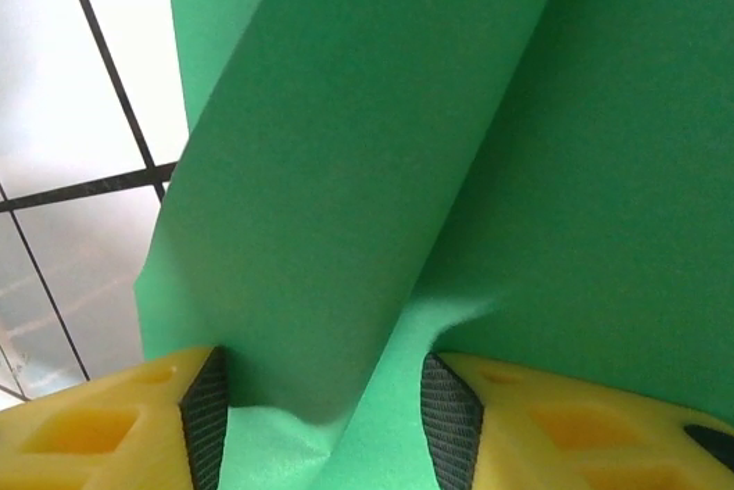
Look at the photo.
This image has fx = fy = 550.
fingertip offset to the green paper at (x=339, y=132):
right: 0.000 metres, up: 0.044 metres, back: 0.000 metres
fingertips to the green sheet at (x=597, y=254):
0.048 metres
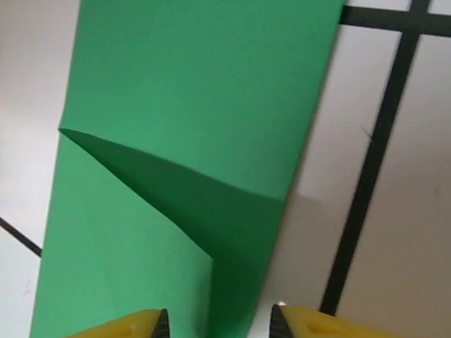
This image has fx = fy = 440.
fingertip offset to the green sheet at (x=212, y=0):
left: 0.002 metres, up: 0.061 metres, forward: 0.054 metres
